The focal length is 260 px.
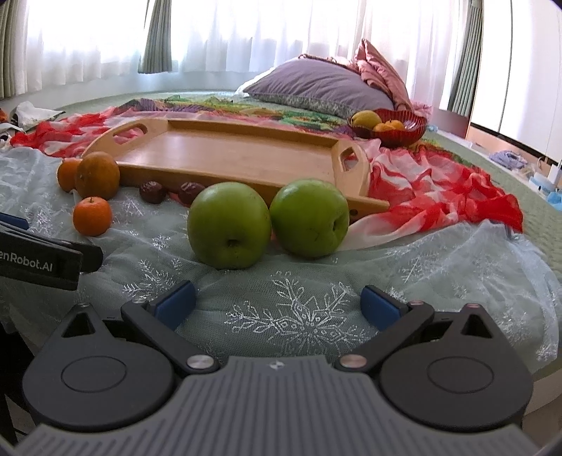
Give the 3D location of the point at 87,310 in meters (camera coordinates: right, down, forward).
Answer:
(-0.067, 0.031, 0.071)

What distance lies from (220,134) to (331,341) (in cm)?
39.6

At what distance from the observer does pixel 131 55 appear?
130.5 centimetres

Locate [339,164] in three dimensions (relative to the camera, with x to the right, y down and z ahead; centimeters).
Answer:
(8.1, -7.8, 33.6)

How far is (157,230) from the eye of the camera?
18.7cm

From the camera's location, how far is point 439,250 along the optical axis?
19.6cm

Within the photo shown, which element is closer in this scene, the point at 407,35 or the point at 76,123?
the point at 76,123

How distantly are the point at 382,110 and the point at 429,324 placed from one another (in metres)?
0.756

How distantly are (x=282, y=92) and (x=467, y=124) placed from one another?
137.6cm

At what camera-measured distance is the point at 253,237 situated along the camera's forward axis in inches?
6.09

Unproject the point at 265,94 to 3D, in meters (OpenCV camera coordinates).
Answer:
(-0.056, -0.569, 1.060)

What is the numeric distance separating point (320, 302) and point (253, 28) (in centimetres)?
187.2

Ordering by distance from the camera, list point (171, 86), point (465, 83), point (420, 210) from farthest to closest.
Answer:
point (171, 86), point (465, 83), point (420, 210)

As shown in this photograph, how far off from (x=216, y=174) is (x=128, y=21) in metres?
1.845

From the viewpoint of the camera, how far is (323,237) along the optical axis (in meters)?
0.170

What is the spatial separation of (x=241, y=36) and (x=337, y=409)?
76.57 inches

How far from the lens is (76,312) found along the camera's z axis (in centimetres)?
6.7

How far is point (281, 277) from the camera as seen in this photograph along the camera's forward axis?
0.159 meters

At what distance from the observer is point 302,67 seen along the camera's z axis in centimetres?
102.7

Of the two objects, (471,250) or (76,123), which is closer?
(471,250)

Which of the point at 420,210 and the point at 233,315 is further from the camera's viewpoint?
the point at 420,210

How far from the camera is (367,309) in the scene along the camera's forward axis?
0.127 metres

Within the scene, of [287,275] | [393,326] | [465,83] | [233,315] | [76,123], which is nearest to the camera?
[393,326]
